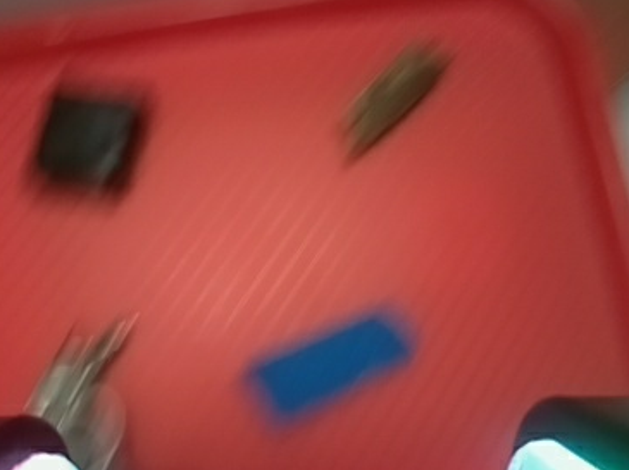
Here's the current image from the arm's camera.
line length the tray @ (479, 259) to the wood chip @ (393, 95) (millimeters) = 88
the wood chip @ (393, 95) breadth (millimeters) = 23
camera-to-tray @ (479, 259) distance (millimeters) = 266
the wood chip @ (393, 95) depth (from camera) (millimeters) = 270
